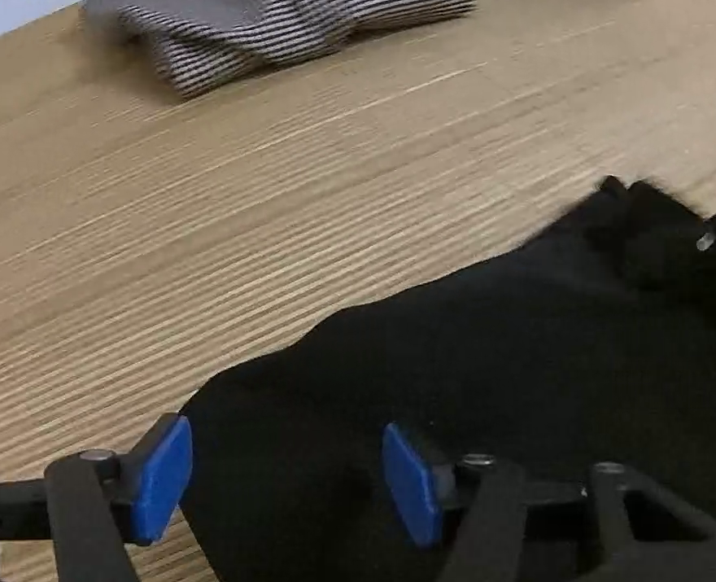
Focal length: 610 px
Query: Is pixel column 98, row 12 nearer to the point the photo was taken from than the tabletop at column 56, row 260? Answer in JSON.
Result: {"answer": false}
